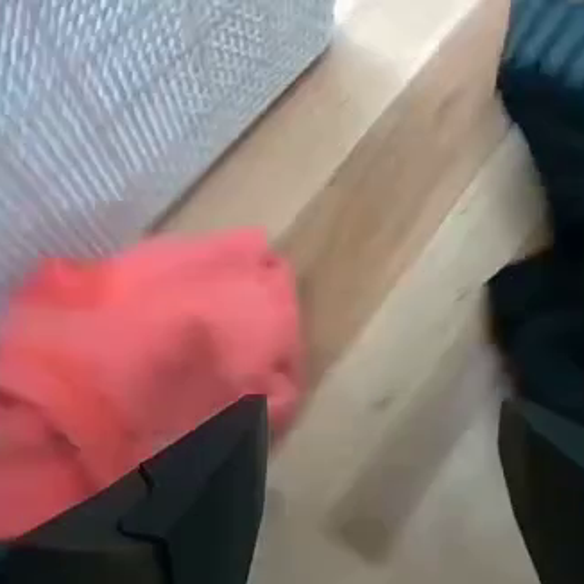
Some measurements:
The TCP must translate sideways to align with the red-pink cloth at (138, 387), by 5.9 cm to the left.
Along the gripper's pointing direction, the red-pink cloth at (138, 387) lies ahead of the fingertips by 3.9 cm.
